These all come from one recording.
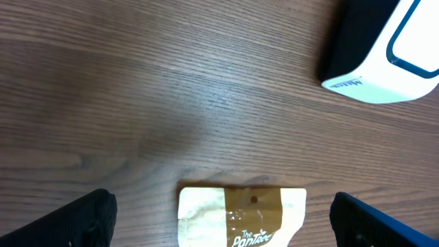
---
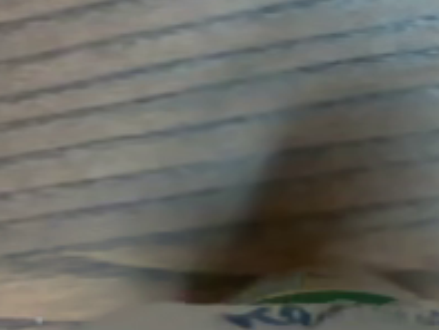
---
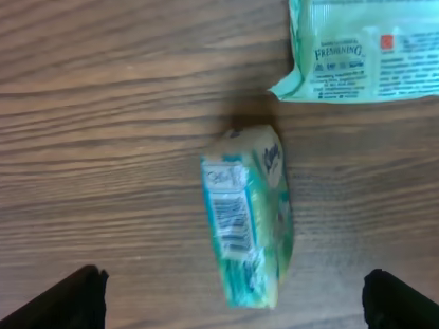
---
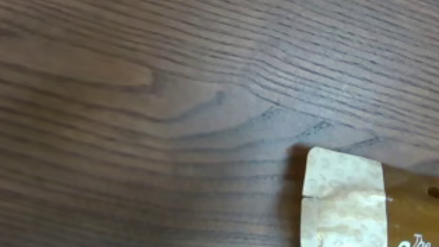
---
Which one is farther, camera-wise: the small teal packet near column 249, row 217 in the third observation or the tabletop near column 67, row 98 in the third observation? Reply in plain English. Of the small teal packet near column 249, row 217 in the third observation and the tabletop near column 67, row 98 in the third observation, the more distant from the viewpoint is the tabletop.
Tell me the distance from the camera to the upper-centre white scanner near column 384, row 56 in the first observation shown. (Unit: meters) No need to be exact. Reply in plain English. The upper-centre white scanner near column 384, row 56 in the first observation shown is at a depth of 0.18 metres.
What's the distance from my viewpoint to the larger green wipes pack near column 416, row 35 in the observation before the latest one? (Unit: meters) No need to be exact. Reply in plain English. The larger green wipes pack near column 416, row 35 in the observation before the latest one has a depth from the camera of 0.13 metres.
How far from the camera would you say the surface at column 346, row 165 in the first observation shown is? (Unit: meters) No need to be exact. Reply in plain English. The distance from the camera to the surface at column 346, row 165 in the first observation shown is 0.28 metres.
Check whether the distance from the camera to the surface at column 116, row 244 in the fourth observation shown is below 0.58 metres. yes
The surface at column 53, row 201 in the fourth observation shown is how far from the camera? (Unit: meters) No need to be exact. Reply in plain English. The z-distance from the camera to the surface at column 53, row 201 in the fourth observation shown is 0.25 metres.
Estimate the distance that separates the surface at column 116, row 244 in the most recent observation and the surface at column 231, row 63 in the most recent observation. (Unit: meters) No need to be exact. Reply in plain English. The actual distance between the surface at column 116, row 244 in the most recent observation and the surface at column 231, row 63 in the most recent observation is close to 0.12 metres.
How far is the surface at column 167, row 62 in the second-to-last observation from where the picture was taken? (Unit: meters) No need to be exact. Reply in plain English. Measured from the camera, the surface at column 167, row 62 in the second-to-last observation is 0.18 metres away.
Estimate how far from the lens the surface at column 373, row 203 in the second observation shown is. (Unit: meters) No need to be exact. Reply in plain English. The depth at the surface at column 373, row 203 in the second observation shown is 0.15 metres.
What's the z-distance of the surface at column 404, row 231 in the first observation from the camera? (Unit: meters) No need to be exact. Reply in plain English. The range from the camera to the surface at column 404, row 231 in the first observation is 0.06 metres.
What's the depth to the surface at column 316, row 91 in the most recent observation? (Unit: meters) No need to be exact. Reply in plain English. The estimated depth of the surface at column 316, row 91 in the most recent observation from the camera is 0.26 metres.
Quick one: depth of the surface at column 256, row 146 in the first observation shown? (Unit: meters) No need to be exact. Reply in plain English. The range from the camera to the surface at column 256, row 146 in the first observation shown is 0.24 metres.
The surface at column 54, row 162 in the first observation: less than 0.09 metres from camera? no
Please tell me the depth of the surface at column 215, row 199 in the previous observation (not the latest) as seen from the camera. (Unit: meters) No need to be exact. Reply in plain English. The surface at column 215, row 199 in the previous observation (not the latest) has a depth from the camera of 0.14 metres.
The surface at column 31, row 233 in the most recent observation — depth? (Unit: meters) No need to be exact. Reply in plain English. The surface at column 31, row 233 in the most recent observation sits 0.25 metres from the camera.
